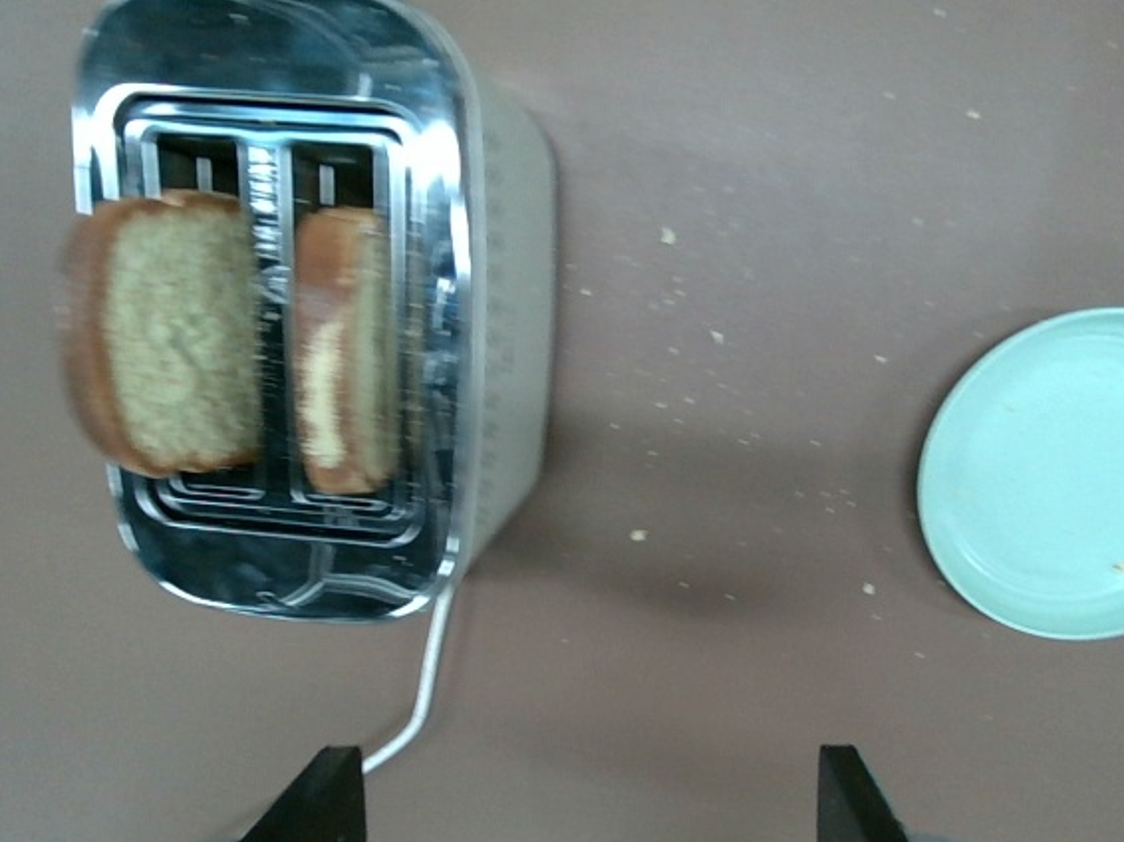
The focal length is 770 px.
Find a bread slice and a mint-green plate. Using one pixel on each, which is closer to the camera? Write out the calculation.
Bread slice: pixel (161, 269), depth ≈ 27.2 cm
Mint-green plate: pixel (1097, 467), depth ≈ 46.0 cm
Depths: 27.2 < 46.0
Answer: bread slice
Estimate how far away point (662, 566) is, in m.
0.50
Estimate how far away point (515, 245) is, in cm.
34.8
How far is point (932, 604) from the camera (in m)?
0.49
